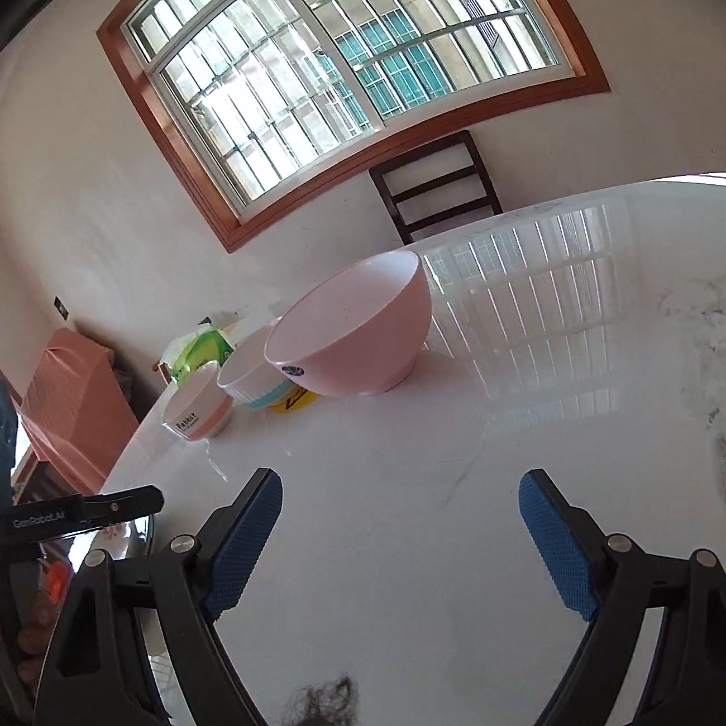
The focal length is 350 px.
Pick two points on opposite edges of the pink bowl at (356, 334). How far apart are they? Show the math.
True span ≈ 11.5 cm
Edge pixels: (290, 376), (428, 290)
Span in the image = √((428 − 290)² + (376 − 290)²) = 163 px
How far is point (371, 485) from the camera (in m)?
0.218
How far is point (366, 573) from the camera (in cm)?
17.0
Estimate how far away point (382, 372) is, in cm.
24.0
